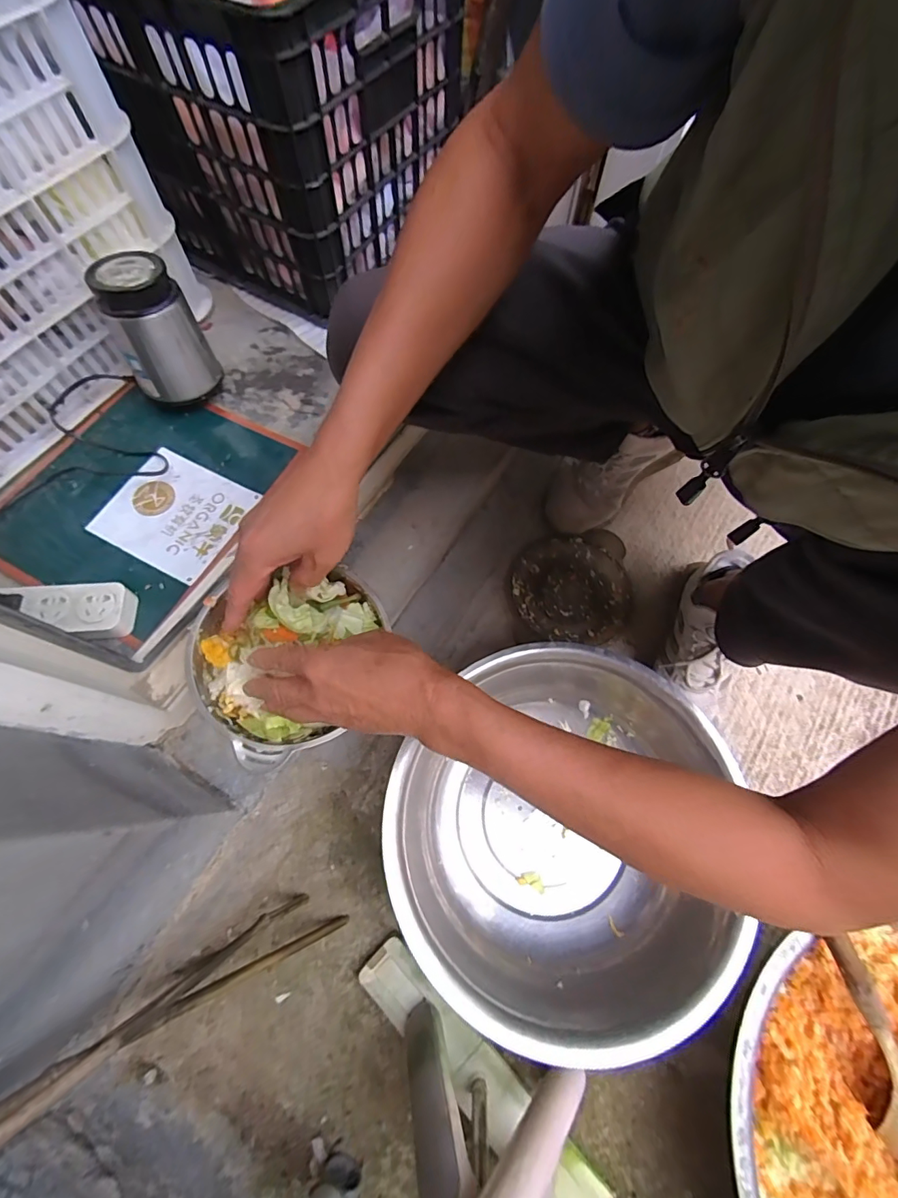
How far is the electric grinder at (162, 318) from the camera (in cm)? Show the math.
Opposite edges: (115, 253), (194, 404)
True size ~ 19.6 cm
Apparent size = sqrt((194 - 115)**2 + (404 - 253)**2) = 170 px
Focal length ~ 470 px
Depth = focal length * true size / apparent size = 470 * 19.6 / 170 = 54.2 cm
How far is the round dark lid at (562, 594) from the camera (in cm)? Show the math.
Opposite edges: (506, 590), (632, 590)
True size ~ 17.1 cm
Apparent size = 632 - 506 = 126 px
Depth = focal length * true size / apparent size = 470 * 17.1 / 126 = 63.8 cm
